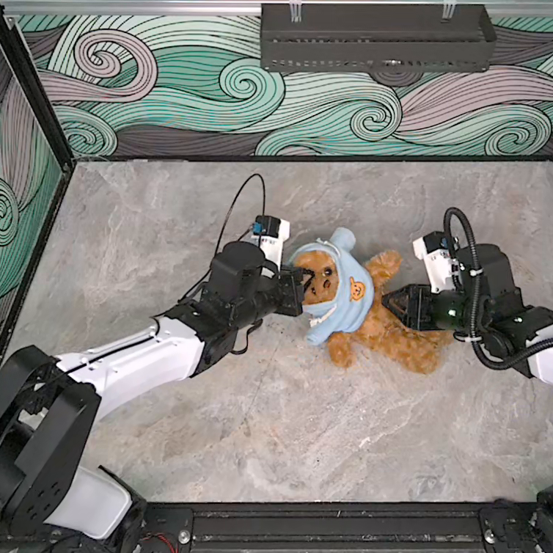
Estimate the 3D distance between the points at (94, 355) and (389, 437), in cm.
52.5
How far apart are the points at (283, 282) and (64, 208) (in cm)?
62.3
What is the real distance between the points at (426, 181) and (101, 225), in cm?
71.1
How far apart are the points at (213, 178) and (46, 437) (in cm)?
80.3
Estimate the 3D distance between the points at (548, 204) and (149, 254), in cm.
85.0
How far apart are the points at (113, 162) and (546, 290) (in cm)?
96.5
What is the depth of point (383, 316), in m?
0.892
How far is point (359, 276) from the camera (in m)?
0.866
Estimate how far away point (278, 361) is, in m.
0.922
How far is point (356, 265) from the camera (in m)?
0.871
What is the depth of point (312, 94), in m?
1.151
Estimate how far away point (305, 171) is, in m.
1.218
